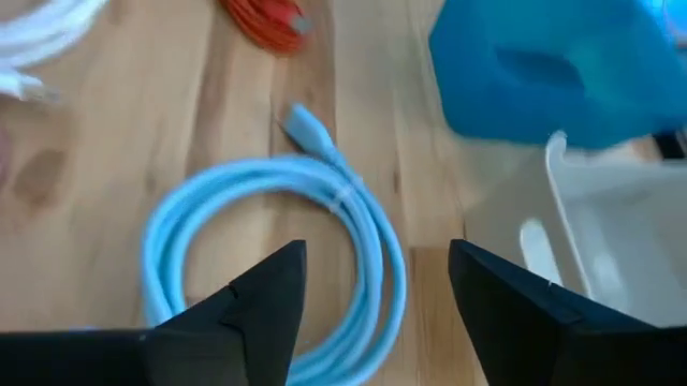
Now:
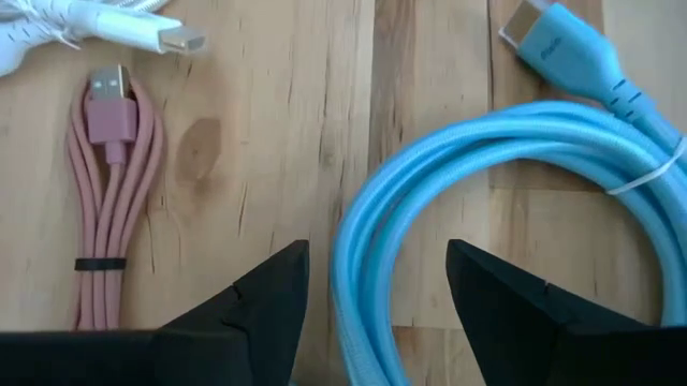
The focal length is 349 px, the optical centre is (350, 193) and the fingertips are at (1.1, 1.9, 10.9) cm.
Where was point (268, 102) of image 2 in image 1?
[109, 144]
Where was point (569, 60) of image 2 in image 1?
[305, 135]
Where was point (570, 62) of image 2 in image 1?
[306, 136]
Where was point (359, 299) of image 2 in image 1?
[160, 271]
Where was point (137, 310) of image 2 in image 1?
out of view
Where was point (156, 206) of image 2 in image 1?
out of view
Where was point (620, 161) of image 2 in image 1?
[328, 188]
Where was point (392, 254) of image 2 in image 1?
[188, 240]
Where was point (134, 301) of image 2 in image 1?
out of view
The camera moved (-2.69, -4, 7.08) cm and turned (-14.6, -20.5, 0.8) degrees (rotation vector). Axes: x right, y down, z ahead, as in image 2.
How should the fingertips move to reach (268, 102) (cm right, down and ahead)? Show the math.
Same point in image 1: (109, 144)
Lens distortion: small
Without the rotation = (109, 144) rotated by (14.6, 20.5, -0.8) degrees = (252, 65)
Parallax in y = 65 - 102 = -37 px
Pixels from centre = 65 - 193 = -128 px
Depth = (focal length × move down - pixels from centre × move ahead) / parallax = (349 × (-4) - (-128) × 7.08) / (-37) = (-1396 - (-906.24)) / (-37) = -489.76 / (-37) = 13.2 cm
Right of the camera = (x - centre x) × depth / focal length = (268 - 350) × 13.2 / 349 = -3.1 cm
Down from the camera = (y - centre y) × depth / focal length = (102 - 193) × 13.2 / 349 = -3.4 cm
From the fingertips = (right, down, depth) - fingertips = (-3.1, -3.4, 13.2) - (1.1, 1.9, 10.9) = (-4.2, -5.3, 2.3) cm
Between the fingers? no
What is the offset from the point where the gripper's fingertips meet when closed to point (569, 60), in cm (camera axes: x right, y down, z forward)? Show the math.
Same point in image 1: (305, 135)
Lens distortion: small
Without the rotation = (305, 135) rotated by (14.6, 20.5, -0.8) degrees = (432, 34)
Parallax in x = 432 - 569 = -137 px
Pixels from centre = 432 - 350 = 82 px
Depth = (focal length × move right - pixels from centre × move ahead) / parallax = (349 × (-2.69) - 82 × 7.08) / (-137) = (-938.81 - 580.56) / (-137) = -1519.37 / (-137) = 11.1 cm
Right of the camera = (x - centre x) × depth / focal length = (569 - 350) × 11.1 / 349 = 7.0 cm
Down from the camera = (y - centre y) × depth / focal length = (60 - 193) × 11.1 / 349 = -4.2 cm
From the fingertips = (right, down, depth) - fingertips = (7.0, -4.2, 11.1) - (1.1, 1.9, 10.9) = (5.9, -6.1, 0.2) cm
Between the fingers? no
